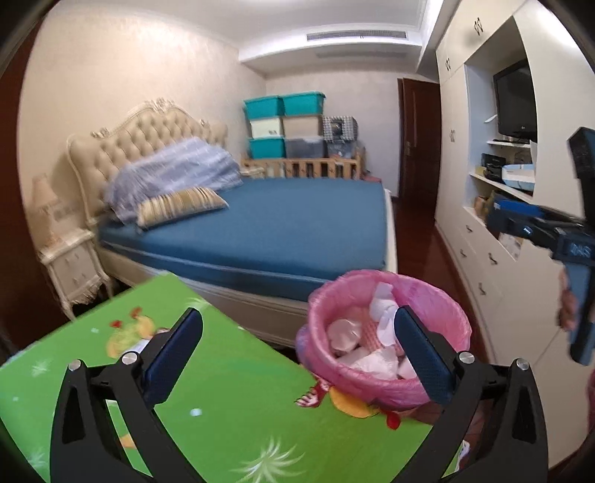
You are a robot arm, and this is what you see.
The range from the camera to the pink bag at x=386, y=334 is 32.1 centimetres.
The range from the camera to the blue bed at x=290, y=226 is 102.7 centimetres.
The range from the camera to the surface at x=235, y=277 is 85.7 centimetres.
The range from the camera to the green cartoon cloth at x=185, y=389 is 21.0 centimetres.
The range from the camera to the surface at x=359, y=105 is 320.9 centimetres.
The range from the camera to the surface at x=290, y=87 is 345.0 centimetres.
